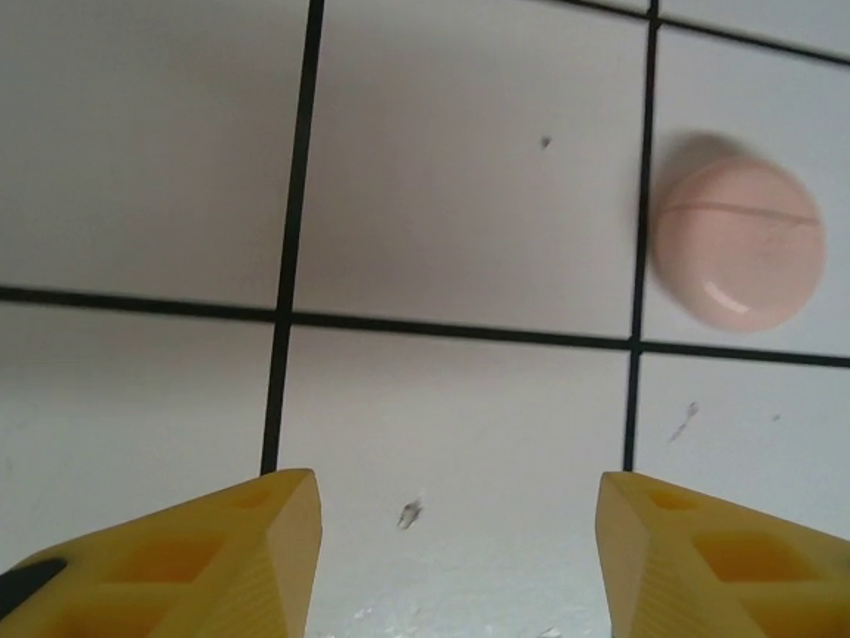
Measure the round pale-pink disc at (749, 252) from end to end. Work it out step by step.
Actual span ~ 5.0 cm
Edges: (670, 189), (807, 298)
Apparent span = sqrt((807 - 670)**2 + (298 - 189)**2) = 175 px
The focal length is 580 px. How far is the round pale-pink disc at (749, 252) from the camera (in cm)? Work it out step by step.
Depth = focal length * actual span / apparent span = 580 * 5.0 / 175 = 16.6 cm
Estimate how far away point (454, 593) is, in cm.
15.5
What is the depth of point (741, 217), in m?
0.157
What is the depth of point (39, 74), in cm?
13.9
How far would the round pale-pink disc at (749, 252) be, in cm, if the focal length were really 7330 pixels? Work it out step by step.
Depth = focal length * actual span / apparent span = 7330 * 5.0 / 175 = 209.4 cm
